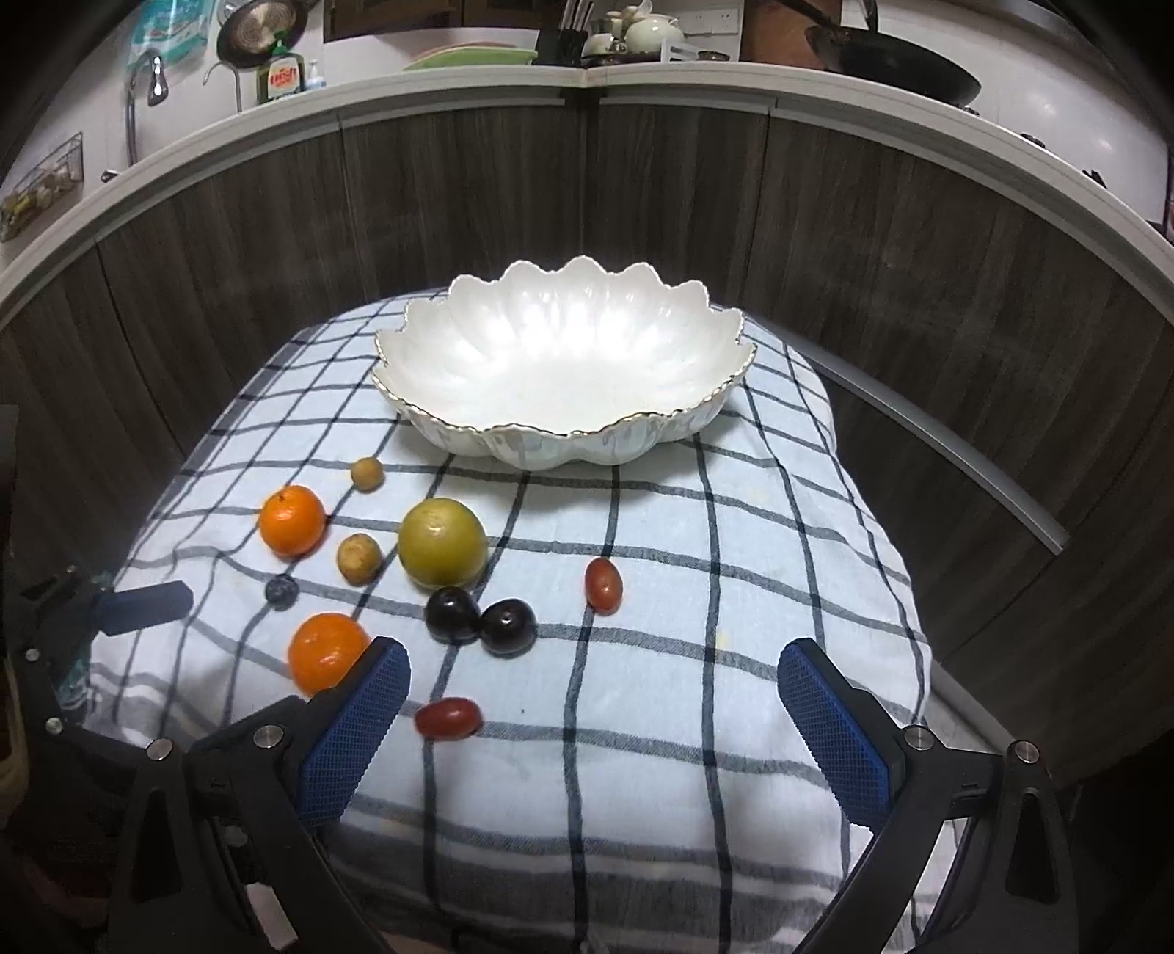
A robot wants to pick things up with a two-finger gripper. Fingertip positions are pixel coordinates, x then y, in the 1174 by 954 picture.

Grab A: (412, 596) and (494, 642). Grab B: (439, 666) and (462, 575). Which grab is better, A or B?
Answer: B

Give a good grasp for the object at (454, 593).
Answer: [[450, 677], [503, 579]]

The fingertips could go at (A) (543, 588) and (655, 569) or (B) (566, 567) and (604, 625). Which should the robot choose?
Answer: A

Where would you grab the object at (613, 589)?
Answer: [[565, 591], [639, 583]]

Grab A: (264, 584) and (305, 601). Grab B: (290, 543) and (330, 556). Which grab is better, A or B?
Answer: A

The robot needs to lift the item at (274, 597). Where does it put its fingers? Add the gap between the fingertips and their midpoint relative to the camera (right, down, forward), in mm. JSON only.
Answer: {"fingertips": [[256, 584], [313, 602]], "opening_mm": 51, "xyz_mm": [-184, 52, 218]}

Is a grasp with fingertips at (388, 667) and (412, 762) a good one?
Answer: No

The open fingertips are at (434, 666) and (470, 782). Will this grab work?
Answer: Yes

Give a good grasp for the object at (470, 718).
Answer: [[445, 763], [451, 680]]

